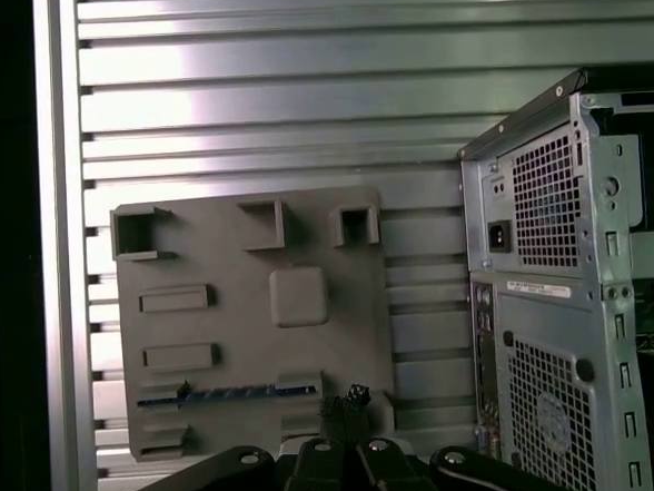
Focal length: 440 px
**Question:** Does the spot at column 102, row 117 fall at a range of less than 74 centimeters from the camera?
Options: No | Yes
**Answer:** Yes

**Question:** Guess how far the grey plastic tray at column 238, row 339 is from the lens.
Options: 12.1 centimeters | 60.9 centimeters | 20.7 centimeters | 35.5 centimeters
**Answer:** 35.5 centimeters

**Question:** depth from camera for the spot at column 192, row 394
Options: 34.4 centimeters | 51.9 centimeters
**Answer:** 34.4 centimeters

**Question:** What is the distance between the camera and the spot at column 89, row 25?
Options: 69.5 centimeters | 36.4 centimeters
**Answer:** 36.4 centimeters

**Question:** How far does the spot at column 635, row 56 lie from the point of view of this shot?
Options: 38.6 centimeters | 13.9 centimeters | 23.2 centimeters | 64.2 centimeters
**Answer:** 38.6 centimeters

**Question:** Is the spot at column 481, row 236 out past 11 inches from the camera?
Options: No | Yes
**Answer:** Yes

